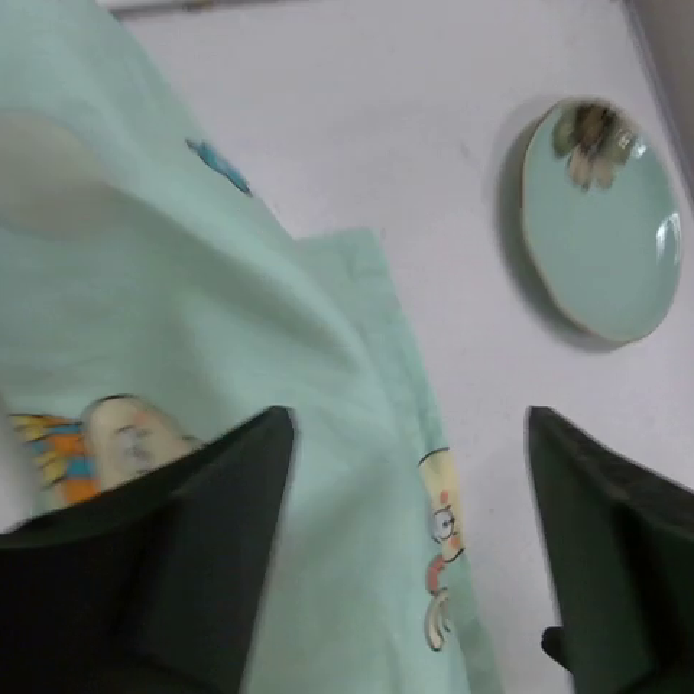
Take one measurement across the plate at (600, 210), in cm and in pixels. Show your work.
Actual size ≈ 19.3 cm
Opposite edges: (602, 101), (602, 336)
Apparent size = 336 − 101 = 235 px
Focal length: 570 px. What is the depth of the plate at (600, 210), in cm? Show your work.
Distance from the camera = focal length × actual size ÷ apparent size = 570 × 19.3 ÷ 235 = 46.8 cm
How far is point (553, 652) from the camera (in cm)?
25.9
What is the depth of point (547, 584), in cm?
41.4
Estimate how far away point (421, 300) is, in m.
0.37
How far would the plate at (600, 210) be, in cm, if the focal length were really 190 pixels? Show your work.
Distance from the camera = focal length × actual size ÷ apparent size = 190 × 19.3 ÷ 235 = 15.6 cm
